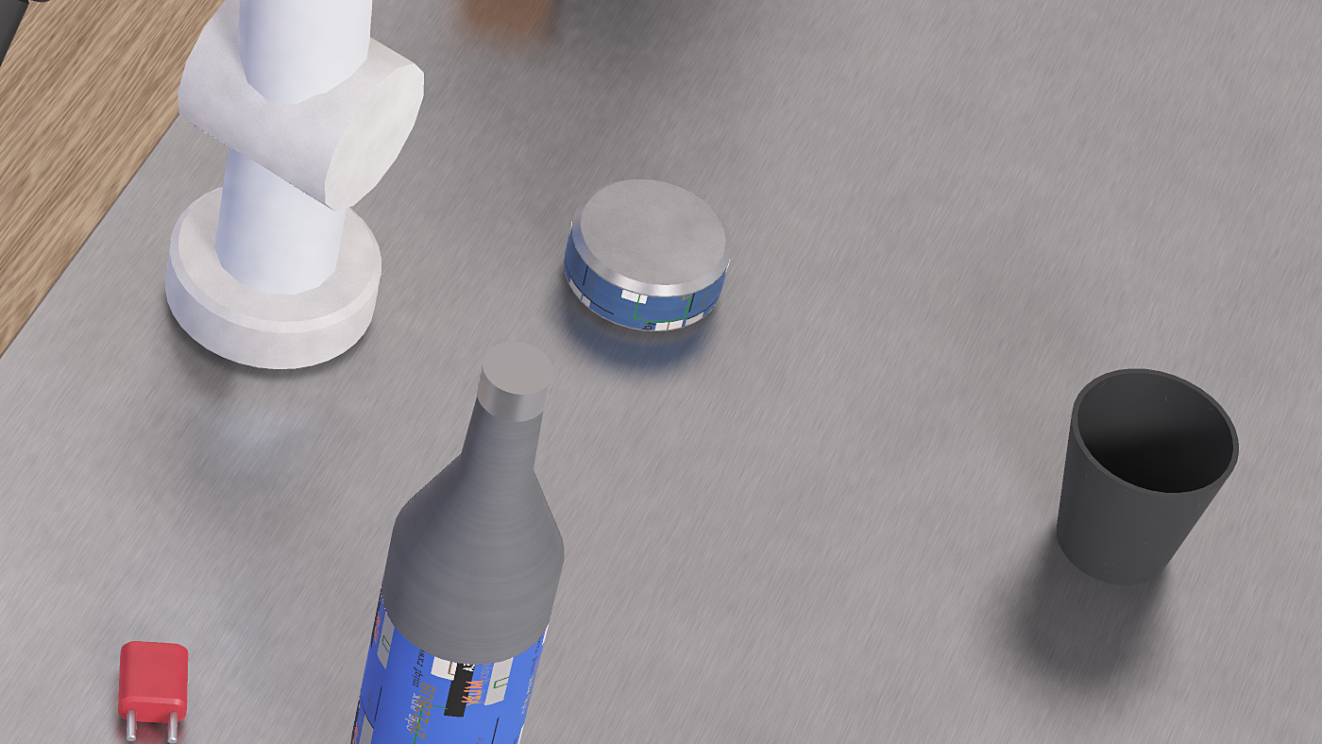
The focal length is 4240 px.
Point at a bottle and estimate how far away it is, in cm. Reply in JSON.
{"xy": [469, 578], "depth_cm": 182.0}
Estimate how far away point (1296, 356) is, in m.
2.291
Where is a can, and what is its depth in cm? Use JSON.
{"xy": [647, 255], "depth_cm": 220.6}
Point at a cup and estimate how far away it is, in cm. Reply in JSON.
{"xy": [1140, 472], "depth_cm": 218.0}
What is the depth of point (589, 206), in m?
2.223
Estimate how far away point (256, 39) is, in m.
2.017
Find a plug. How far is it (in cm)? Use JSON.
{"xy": [153, 685], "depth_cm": 198.1}
